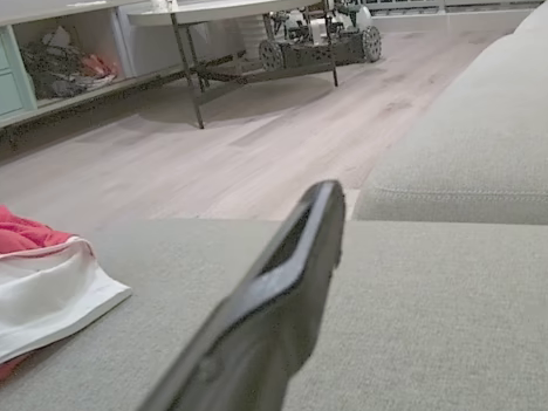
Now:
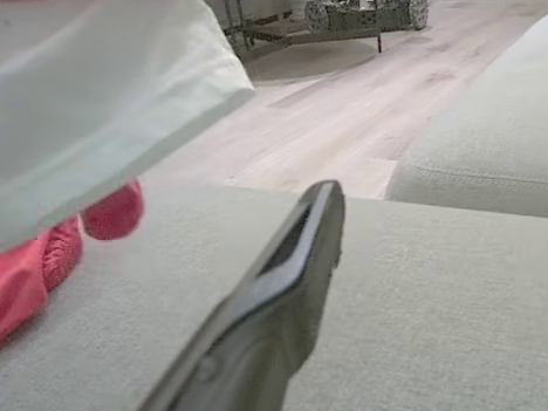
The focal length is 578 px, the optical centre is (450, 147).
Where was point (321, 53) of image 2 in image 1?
[278, 90]
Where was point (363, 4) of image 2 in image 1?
[317, 39]
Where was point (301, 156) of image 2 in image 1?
[265, 192]
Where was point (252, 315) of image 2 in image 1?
on the gripper
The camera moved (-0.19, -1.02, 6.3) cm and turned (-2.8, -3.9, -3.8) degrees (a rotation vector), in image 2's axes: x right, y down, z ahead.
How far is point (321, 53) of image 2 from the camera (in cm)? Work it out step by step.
Match in image 1: (278, 90)
Lens distortion: small
With the camera's turn undone = (278, 90) rotated by (2.8, 3.9, 3.8) degrees = (324, 53)
Disparity in x = 324 − 321 = 3 px, too small to triangulate
Depth ≈ 282.8 cm
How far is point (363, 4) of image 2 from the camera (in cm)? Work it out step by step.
Match in image 1: (317, 39)
Lens distortion: small
With the camera's turn undone = (317, 39) rotated by (2.8, 3.9, 3.8) degrees = (365, 4)
Disparity in x = 365 − 363 = 2 px, too small to triangulate
Depth ≈ 318.8 cm
